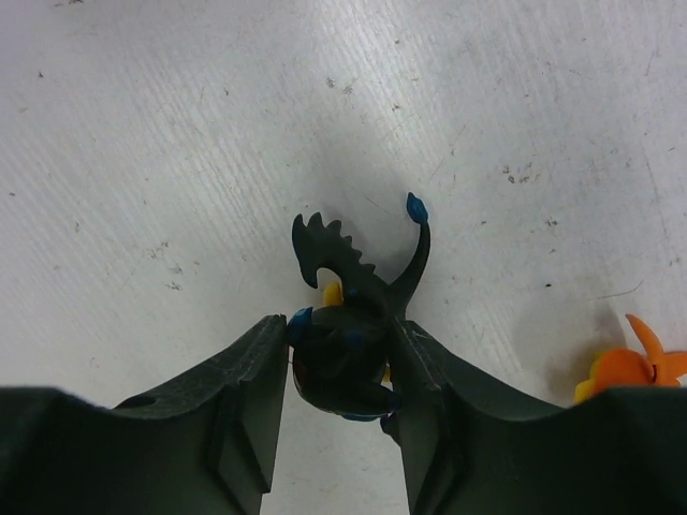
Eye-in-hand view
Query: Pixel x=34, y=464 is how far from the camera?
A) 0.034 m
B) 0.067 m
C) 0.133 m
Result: A) 0.034 m
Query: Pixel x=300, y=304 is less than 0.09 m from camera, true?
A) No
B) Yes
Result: A) No
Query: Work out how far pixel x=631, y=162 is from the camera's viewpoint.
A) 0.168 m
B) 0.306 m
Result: A) 0.168 m
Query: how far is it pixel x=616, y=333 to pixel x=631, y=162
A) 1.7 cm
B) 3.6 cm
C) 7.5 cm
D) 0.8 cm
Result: C) 7.5 cm
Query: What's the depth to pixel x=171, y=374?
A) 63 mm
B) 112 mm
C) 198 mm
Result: C) 198 mm
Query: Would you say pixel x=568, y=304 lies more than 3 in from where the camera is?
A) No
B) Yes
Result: B) Yes
